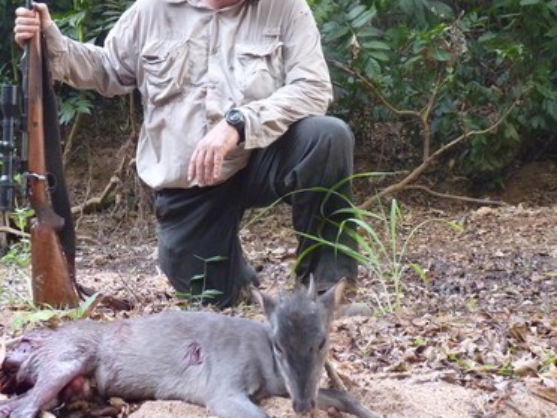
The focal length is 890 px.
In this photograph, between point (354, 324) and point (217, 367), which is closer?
point (217, 367)

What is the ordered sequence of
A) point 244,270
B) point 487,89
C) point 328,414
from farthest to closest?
point 487,89
point 244,270
point 328,414

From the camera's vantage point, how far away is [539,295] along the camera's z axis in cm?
468

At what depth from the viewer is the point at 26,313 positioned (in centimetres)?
379

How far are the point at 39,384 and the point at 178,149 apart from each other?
1.85m

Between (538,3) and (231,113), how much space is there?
4.10 m

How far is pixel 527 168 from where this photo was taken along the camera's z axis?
8076 millimetres

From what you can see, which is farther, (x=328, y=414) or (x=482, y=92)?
(x=482, y=92)

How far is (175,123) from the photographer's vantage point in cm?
440

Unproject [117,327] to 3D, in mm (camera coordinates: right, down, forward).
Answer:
(-568, 417, 3145)

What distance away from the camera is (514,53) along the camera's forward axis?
6.92m

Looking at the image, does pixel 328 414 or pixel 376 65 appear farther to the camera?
pixel 376 65

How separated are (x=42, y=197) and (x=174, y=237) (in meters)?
0.85

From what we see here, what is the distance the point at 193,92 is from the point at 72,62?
62 cm

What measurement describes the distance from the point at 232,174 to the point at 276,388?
1802 millimetres

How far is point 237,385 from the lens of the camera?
9.17 ft

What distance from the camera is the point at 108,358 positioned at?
2996mm

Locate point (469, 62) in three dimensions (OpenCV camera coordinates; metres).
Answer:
(1.59, -1.23, 7.54)

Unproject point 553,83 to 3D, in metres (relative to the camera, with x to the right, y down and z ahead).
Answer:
(2.31, -1.06, 7.67)

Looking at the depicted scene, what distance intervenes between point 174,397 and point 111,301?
1456 millimetres

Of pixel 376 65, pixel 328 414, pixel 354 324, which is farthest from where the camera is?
pixel 376 65

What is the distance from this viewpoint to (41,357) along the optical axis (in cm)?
294

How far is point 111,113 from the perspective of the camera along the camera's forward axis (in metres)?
8.39
